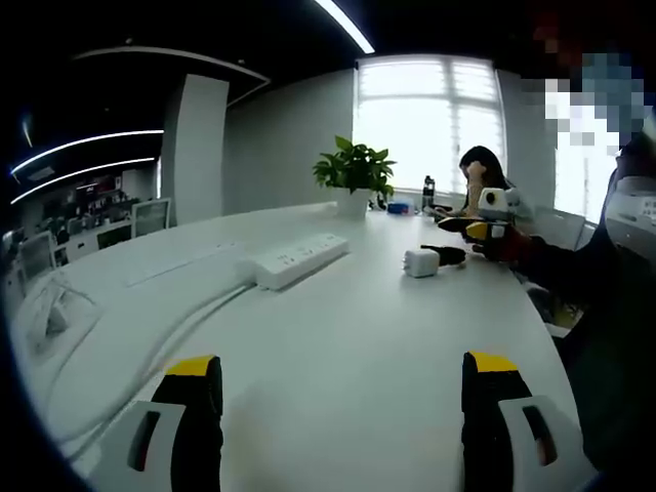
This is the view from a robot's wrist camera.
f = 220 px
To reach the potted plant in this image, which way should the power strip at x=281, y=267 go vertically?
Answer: up
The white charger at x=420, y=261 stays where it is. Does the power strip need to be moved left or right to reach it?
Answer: right
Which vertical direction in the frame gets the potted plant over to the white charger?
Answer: down
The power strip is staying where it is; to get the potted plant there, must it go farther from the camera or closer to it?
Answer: closer
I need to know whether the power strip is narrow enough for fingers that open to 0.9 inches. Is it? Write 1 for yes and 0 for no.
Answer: 0
